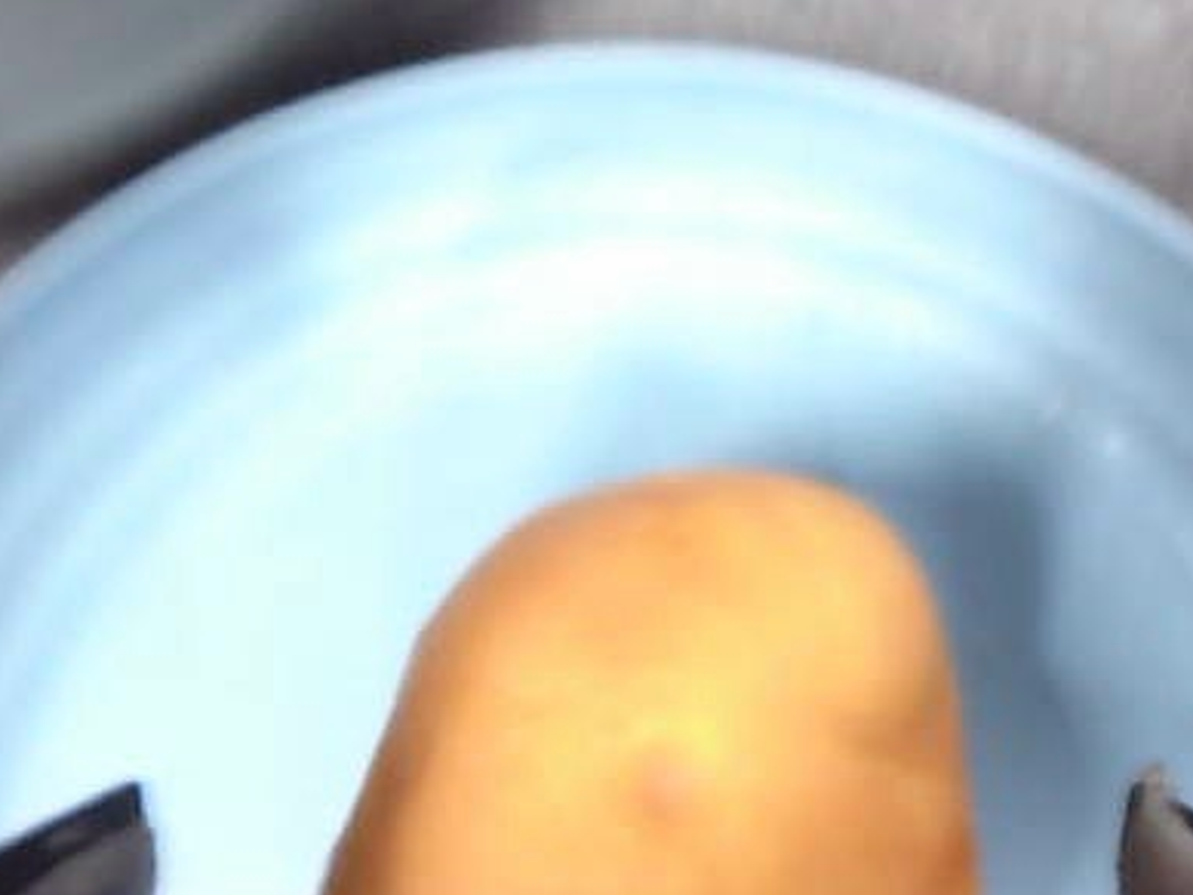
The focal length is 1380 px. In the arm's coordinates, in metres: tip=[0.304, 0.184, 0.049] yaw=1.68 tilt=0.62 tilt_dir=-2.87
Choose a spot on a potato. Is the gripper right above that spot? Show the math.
Potato: pixel (665, 838)
Going straight down, the gripper lands at: (641, 820)
Gap right in the image: about 0.005 m
Gap up in the image: about -0.004 m
Image right, in the arm's axes = (cos(yaw), sin(yaw)) = (cos(1.68), sin(1.68)) = (-0.109, 0.994)
Image up, in the arm's axes = (-sin(yaw), cos(yaw)) = (-0.994, -0.109)
Move = gap right * image right + gap up * image up = 0.005 * (-0.109, 0.994) + (-0.004) * (-0.994, -0.109) = (0.003, 0.005) m
Goal = tip + move = (0.304, 0.184) + (0.003, 0.005) = (0.307, 0.189) m
Distance to move = sqrt(0.003^2 + 0.005^2) = 0.006 m
Lined up (within 0.02 m)? 0.006 < 0.02, so yes
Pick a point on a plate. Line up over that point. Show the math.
Plate: pixel (561, 281)
Going straight down, the gripper lands at: (641, 820)
Gap right in the image: about -0.013 m
Gap up in the image: about 0.066 m
Image right, in the arm's axes = (cos(yaw), sin(yaw)) = (cos(1.68), sin(1.68)) = (-0.109, 0.994)
Image up, in the arm's axes = (-sin(yaw), cos(yaw)) = (-0.994, -0.109)
Move = gap right * image right + gap up * image up = -0.013 * (-0.109, 0.994) + 0.066 * (-0.994, -0.109) = (-0.064, -0.020) m
Goal = tip + move = (0.304, 0.184) + (-0.064, -0.020) = (0.240, 0.164) m
Distance to move = sqrt((-0.064)^2 + (-0.020)^2) = 0.067 m
Lined up already (within 0.02 m)? 0.067 >= 0.02, so no
